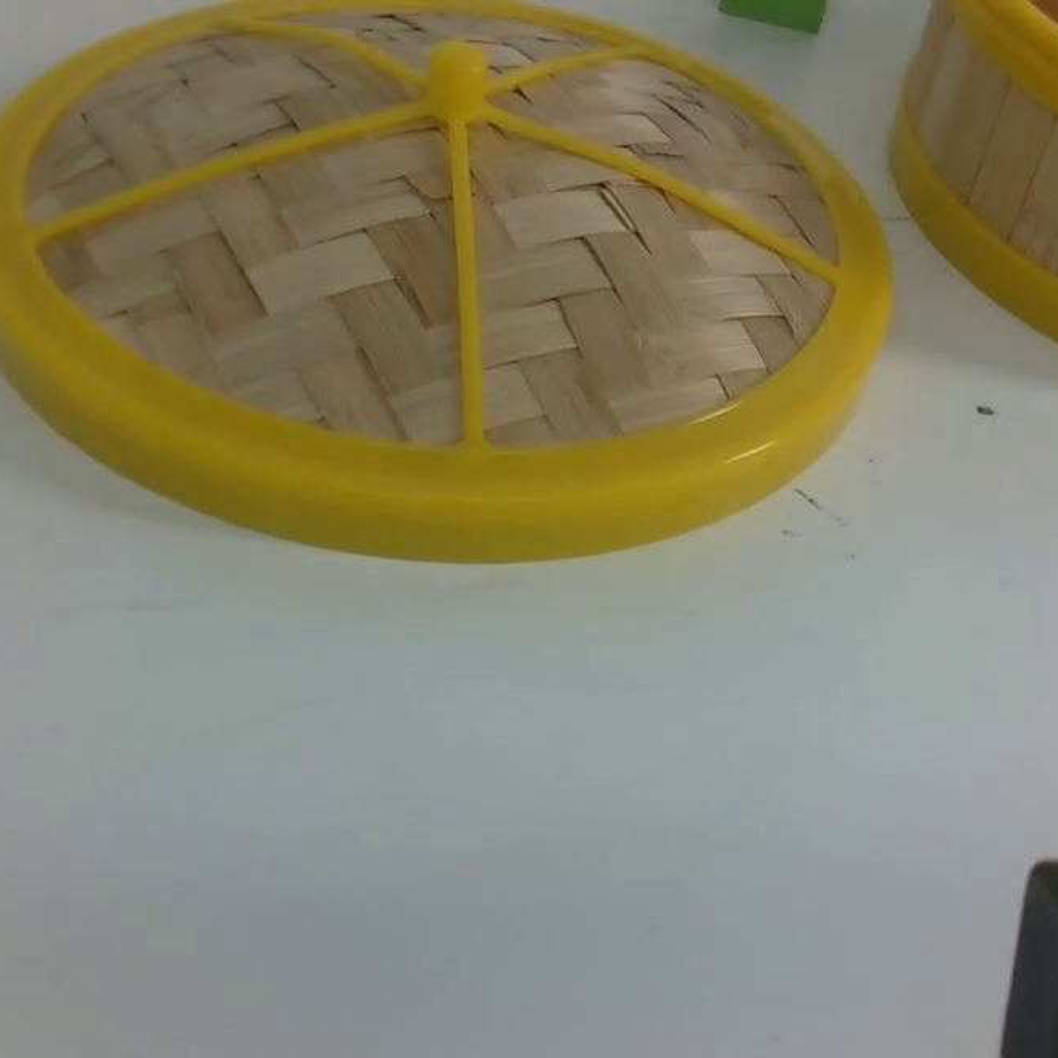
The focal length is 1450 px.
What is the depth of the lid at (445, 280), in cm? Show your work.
Real size ~ 19.5 cm
Endpoints: (41, 280), (886, 280)
Size in the image = 886 - 41 = 845 px
Distance = focal length * real size / size in the image = 1450 * 19.5 / 845 = 33.5 cm
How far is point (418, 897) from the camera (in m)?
0.233
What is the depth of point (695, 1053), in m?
0.220
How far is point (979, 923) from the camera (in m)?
0.244
